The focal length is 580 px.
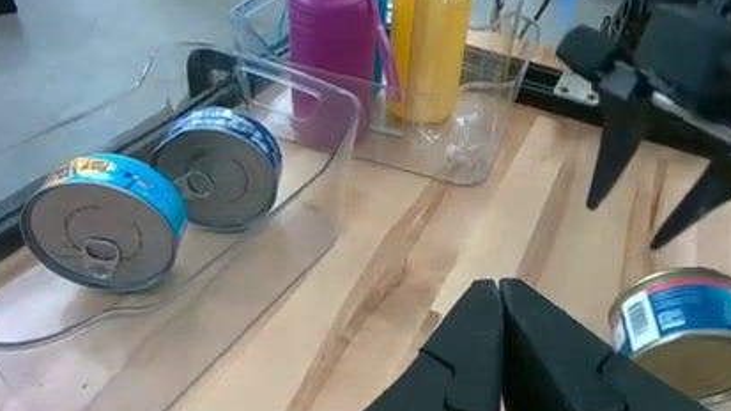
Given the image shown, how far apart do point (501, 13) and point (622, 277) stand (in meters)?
0.238

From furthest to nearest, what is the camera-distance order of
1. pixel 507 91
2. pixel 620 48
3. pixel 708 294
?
pixel 507 91
pixel 620 48
pixel 708 294

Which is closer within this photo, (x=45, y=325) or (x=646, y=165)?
(x=45, y=325)

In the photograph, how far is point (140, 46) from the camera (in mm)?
2665

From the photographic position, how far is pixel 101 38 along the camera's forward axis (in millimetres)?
2701

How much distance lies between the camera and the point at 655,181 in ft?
1.701

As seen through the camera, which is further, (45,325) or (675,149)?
(675,149)

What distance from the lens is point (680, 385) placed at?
312mm

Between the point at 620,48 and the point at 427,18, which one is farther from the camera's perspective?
the point at 427,18

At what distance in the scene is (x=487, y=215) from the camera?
47.1cm

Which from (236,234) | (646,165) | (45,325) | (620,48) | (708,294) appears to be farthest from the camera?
(646,165)

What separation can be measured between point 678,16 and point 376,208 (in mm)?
273

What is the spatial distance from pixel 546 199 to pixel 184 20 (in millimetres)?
2775

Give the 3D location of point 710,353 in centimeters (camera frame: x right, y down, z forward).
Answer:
(18.8, 8.1, 29.0)

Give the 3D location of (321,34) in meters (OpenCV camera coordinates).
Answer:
(-0.034, -0.138, 0.471)

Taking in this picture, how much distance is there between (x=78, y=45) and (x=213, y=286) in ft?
8.555

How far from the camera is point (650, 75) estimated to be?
0.298m

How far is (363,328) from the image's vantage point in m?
0.378

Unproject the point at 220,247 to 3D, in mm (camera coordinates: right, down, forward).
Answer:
(-103, 30, 436)

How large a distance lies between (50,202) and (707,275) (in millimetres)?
381

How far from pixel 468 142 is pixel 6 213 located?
36.1cm

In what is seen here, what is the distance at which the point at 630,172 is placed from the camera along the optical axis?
0.528m

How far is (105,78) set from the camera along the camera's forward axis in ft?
7.937
